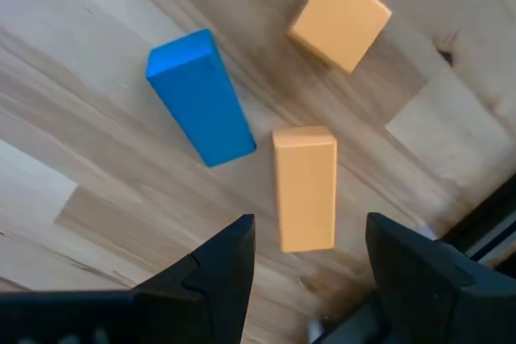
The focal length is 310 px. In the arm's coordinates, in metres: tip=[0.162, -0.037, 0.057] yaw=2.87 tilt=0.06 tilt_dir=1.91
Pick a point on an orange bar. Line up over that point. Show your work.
Orange bar: pixel (304, 187)
Where the gripper would land: (302, 177)
Gap right in the image ≈ 0.001 m
Gap up in the image ≈ -0.005 m
Image right, in the arm's axes = (cos(yaw), sin(yaw)) = (cos(2.87), sin(2.87)) = (-0.963, 0.268)
Image up, in the arm's axes = (-sin(yaw), cos(yaw)) = (-0.268, -0.963)
Move = gap right × image right + gap up × image up = 0.001 × (-0.963, 0.268) + (-0.005) × (-0.268, -0.963) = (0.000, 0.005) m
Target = tip + move = (0.162, -0.037) + (0.000, 0.005) = (0.162, -0.032) m
Distance to move = √(0.000² + 0.005²) = 0.005 m
Lined up to begin with (within 0.02 m)? 0.005 < 0.02, so yes
